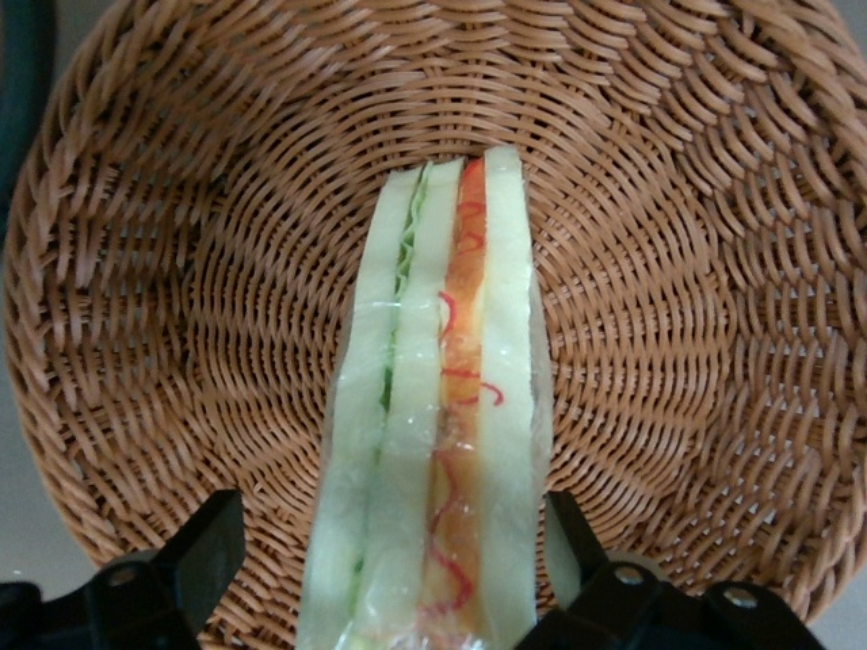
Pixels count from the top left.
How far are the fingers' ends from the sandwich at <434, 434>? 5.3 centimetres
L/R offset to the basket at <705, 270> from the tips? right by 11.1 centimetres
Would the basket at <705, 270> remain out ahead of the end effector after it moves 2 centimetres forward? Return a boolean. true
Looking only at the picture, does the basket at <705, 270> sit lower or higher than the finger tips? higher
